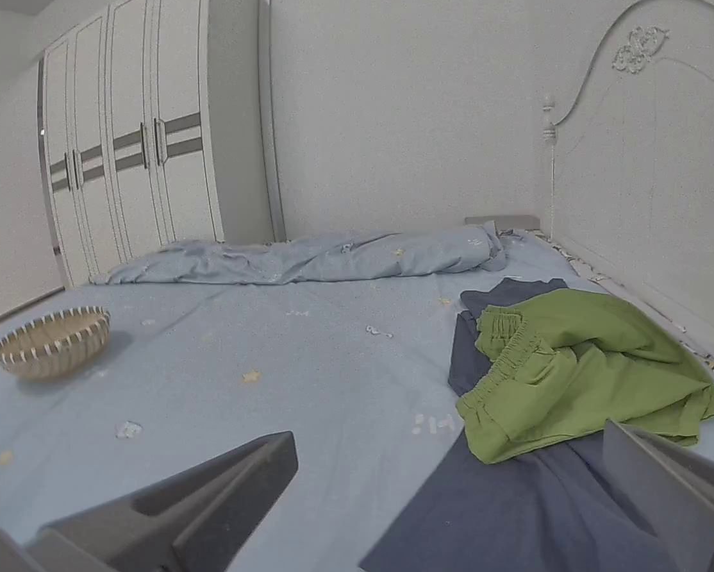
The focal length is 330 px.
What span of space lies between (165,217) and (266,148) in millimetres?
709

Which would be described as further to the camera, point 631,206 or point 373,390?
point 631,206

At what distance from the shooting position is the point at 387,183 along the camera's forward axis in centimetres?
187.8

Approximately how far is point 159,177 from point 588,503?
6.741ft

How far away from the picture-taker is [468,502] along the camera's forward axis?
0.834 feet

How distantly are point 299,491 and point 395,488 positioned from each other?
9.6cm

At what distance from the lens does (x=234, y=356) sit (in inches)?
23.66

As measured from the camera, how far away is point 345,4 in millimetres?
1595

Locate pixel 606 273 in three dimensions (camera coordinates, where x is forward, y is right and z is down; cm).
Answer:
(70.8, 64.4, -2.8)

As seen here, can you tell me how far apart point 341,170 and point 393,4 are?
102.9 cm

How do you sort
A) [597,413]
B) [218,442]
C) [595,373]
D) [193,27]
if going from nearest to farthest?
1. [597,413]
2. [595,373]
3. [218,442]
4. [193,27]

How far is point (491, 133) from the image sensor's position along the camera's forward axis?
1634 mm

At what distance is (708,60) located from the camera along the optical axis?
9.83 inches

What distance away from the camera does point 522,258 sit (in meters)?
0.912

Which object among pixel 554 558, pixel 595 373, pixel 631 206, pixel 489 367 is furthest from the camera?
pixel 631 206

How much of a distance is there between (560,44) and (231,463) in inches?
56.07

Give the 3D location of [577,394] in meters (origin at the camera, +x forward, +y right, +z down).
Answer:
(0.292, 0.227, 0.120)

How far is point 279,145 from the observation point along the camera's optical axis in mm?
1977

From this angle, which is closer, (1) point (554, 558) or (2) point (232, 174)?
(1) point (554, 558)

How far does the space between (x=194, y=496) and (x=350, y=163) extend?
1988 millimetres

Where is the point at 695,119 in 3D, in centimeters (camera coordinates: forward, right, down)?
(31.3, 52.7, -27.3)

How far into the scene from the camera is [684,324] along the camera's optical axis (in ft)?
1.276

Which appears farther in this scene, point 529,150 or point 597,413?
point 529,150
